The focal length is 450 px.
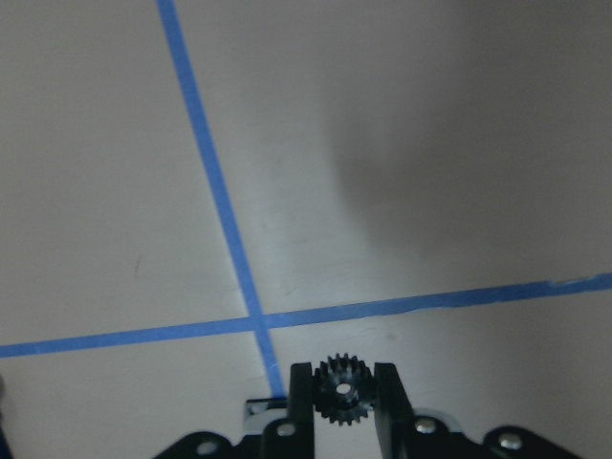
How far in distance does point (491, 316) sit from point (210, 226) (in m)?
0.186

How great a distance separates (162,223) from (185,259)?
2.9 centimetres

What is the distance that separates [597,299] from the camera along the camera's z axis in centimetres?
26.6

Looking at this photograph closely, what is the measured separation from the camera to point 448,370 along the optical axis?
29.4 cm

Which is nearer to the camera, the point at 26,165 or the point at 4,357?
the point at 26,165

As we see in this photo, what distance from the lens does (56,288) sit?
321 mm

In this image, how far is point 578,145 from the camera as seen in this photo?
9.59 inches

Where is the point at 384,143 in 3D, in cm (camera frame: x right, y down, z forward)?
(4.1, -4.9, 25.9)

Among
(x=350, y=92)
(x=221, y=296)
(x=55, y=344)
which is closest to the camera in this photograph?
(x=350, y=92)

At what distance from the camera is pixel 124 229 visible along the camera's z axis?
0.301m

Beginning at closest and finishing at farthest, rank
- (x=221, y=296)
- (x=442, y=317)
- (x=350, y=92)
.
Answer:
(x=350, y=92), (x=442, y=317), (x=221, y=296)

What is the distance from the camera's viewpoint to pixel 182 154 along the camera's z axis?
0.279 meters

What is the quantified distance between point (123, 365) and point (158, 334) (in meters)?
0.043

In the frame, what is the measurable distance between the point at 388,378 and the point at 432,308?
0.485 feet

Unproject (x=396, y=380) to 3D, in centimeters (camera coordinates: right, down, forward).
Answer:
(2.6, 4.8, 14.3)

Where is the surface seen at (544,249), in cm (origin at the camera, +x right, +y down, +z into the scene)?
(13.5, 1.2, 26.3)

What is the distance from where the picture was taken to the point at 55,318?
0.330 metres

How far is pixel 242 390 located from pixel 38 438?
0.609 ft

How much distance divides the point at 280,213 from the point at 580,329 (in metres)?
0.198

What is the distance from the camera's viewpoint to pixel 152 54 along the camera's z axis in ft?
0.864

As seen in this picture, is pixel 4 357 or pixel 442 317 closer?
pixel 442 317

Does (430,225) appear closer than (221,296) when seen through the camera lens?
Yes

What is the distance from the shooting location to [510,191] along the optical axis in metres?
0.256
